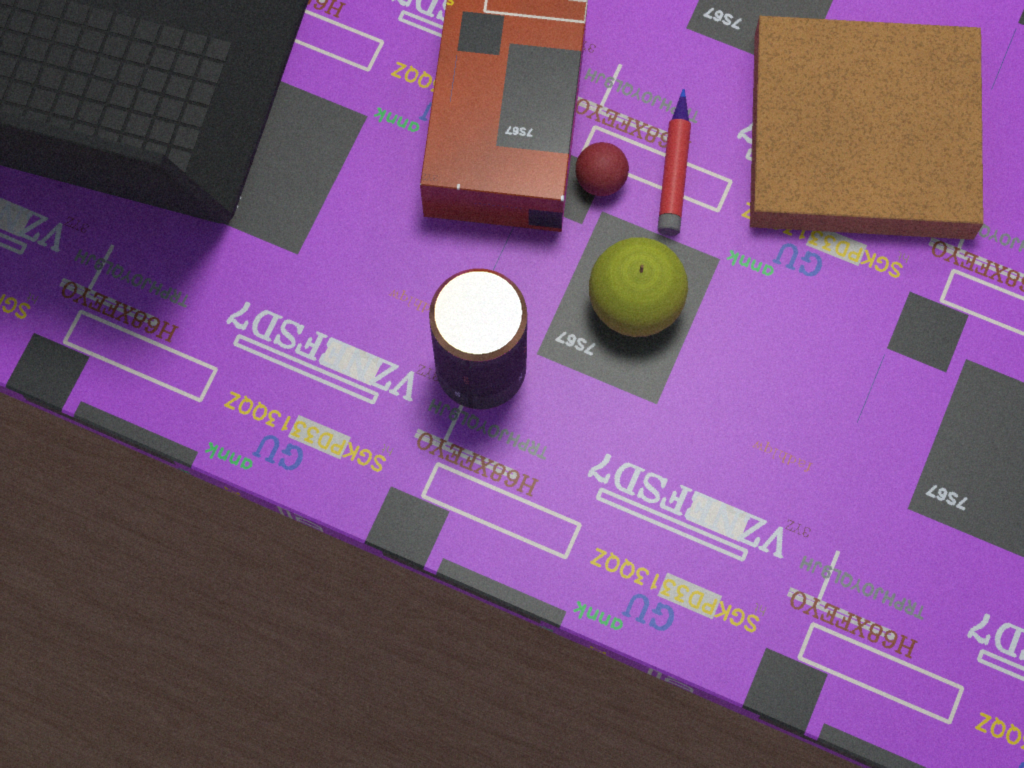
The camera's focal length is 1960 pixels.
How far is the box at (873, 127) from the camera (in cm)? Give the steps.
Actual size ≈ 16.9 cm
Opposite edges: (752, 121), (981, 133)
Apparent size = √((981 − 752)² + (133 − 121)²) = 229 px
Distance from the camera = focal length × actual size ÷ apparent size = 1960 × 16.9 ÷ 229 = 144.6 cm
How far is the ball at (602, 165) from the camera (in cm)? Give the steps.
Actual size ≈ 3.9 cm
Opposite edges: (602, 142), (602, 195)
Apparent size = 195 − 142 = 53 px
Distance from the camera = focal length × actual size ÷ apparent size = 1960 × 3.9 ÷ 53 = 144.2 cm
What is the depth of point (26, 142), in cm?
130.1
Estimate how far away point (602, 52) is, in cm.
150.0
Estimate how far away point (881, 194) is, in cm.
142.9
